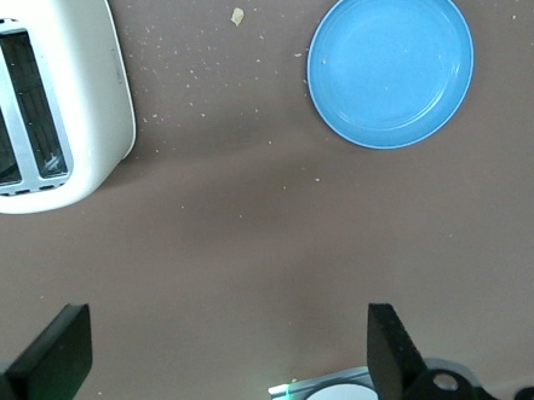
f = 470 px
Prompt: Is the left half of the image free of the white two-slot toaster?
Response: No

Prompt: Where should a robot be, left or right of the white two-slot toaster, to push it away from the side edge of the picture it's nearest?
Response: Left

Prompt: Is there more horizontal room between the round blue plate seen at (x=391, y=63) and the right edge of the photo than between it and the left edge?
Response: No

